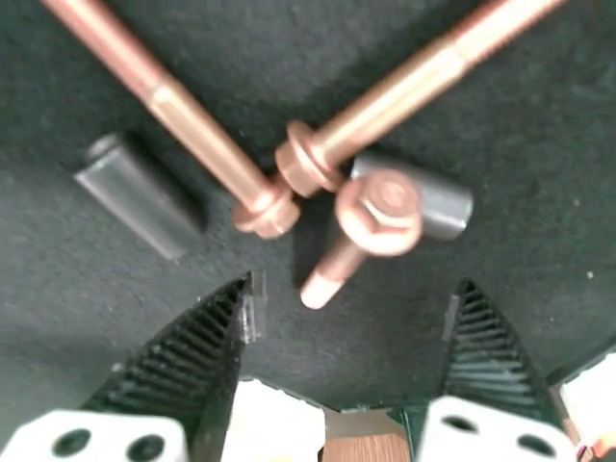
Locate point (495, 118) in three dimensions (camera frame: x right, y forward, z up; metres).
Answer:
(0.050, 0.115, 0.029)

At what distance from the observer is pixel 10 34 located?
107 millimetres

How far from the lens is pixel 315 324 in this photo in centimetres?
17.7

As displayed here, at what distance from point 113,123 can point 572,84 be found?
12.0cm

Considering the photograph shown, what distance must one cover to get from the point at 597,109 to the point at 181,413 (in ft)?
0.40

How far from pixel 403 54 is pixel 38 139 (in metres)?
0.10

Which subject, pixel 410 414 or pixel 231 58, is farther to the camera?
pixel 410 414

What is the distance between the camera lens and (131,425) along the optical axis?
0.07 m

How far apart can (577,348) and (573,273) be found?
4.9cm

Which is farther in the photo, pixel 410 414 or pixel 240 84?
pixel 410 414

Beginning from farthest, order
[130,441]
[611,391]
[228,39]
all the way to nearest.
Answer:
[611,391], [228,39], [130,441]

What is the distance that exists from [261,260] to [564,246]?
0.10 m

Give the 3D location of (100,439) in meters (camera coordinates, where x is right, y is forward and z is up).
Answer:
(-0.033, 0.070, -0.034)

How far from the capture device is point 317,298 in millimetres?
142

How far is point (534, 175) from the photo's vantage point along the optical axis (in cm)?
12.5

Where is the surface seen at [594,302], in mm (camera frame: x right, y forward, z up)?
(106, 161, -27)

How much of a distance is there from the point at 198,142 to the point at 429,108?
0.06 m

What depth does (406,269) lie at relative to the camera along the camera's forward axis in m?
0.15

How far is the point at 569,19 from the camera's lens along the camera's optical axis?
9.8 cm

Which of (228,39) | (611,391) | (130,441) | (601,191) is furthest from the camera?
(611,391)

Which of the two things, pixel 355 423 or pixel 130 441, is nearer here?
pixel 130 441

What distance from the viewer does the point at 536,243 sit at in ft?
0.47

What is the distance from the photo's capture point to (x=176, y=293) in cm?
16.8
